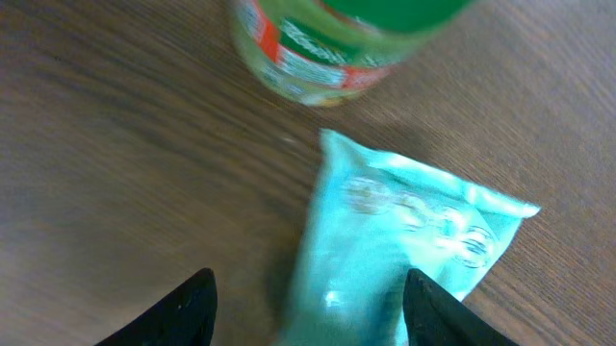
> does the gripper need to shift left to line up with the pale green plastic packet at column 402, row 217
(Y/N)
N.
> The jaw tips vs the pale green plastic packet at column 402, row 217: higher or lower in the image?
Lower.
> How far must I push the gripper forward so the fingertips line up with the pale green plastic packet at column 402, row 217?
Approximately 2.9 cm.
